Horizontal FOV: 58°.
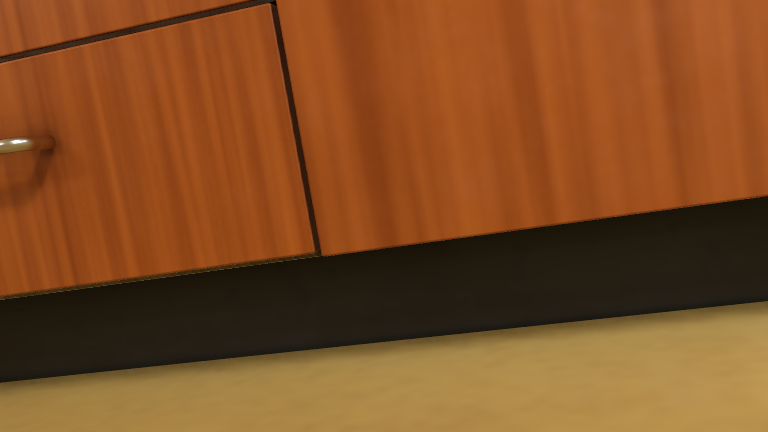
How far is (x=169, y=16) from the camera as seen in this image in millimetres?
527

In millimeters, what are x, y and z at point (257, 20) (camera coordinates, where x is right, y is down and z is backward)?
(-95, -146, -514)

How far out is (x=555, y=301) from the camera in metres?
0.57

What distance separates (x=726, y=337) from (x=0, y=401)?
60.4 centimetres

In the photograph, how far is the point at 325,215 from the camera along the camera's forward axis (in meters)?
0.52

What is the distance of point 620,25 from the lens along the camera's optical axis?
46.5 centimetres

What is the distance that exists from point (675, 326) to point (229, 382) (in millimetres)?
351

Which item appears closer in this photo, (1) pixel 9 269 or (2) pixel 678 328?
(2) pixel 678 328

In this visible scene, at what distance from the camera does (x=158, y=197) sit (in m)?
0.55

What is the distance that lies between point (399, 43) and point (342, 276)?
0.21 meters

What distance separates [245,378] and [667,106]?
1.254 ft

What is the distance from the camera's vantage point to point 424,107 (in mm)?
498

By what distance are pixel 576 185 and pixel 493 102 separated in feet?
0.27

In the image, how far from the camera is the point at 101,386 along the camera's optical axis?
2.005 feet

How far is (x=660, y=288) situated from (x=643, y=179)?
119mm

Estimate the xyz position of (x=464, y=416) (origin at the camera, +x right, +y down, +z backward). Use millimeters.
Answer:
(49, 121, -414)

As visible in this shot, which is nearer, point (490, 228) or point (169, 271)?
point (490, 228)

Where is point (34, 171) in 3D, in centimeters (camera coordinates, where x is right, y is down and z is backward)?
(-28.9, -3.7, -56.8)

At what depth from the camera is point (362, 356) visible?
0.57 metres

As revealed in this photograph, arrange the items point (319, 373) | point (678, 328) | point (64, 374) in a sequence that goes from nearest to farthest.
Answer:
point (678, 328) < point (319, 373) < point (64, 374)

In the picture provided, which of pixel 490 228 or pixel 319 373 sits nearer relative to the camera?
pixel 490 228

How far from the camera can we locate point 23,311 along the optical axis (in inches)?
26.35

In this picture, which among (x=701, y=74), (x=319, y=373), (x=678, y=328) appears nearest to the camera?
(x=701, y=74)
